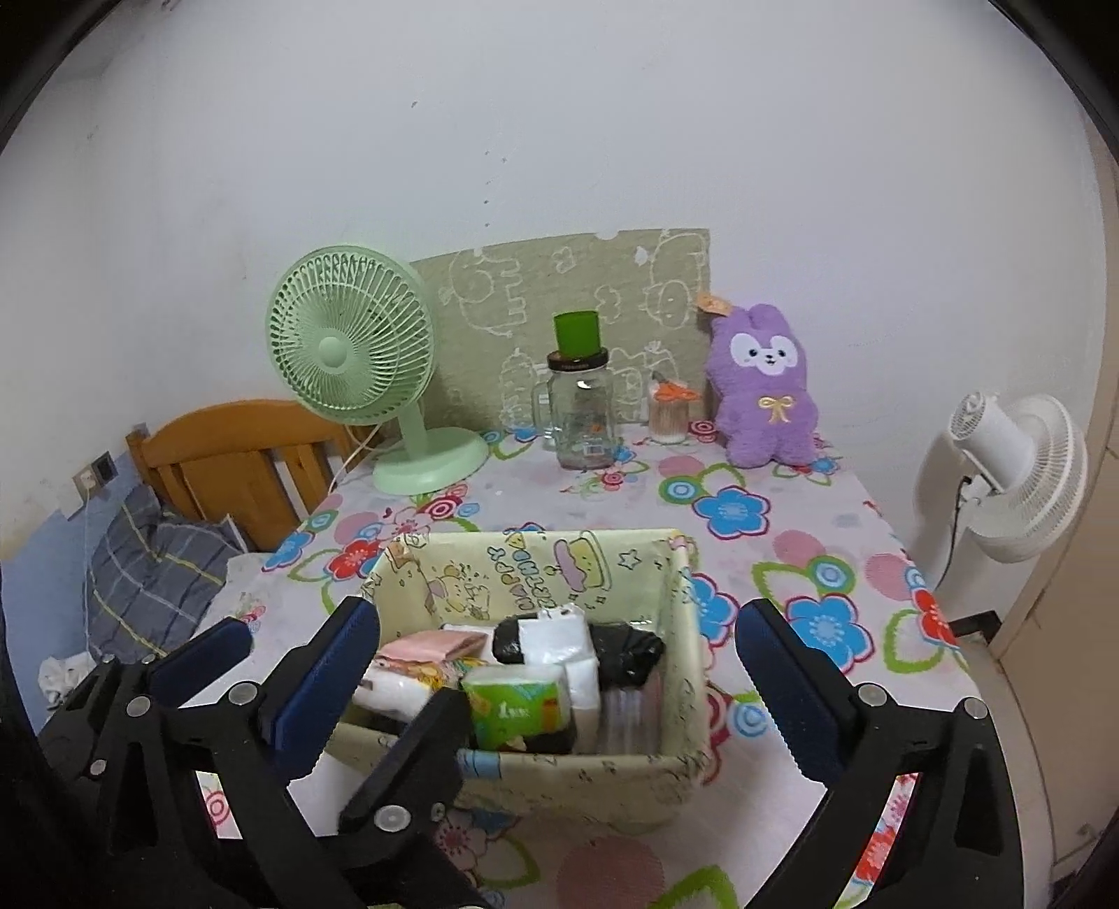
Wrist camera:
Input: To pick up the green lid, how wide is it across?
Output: 4.8 centimeters
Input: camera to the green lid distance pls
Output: 46.1 centimeters
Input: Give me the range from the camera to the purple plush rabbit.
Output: 46.1 centimeters
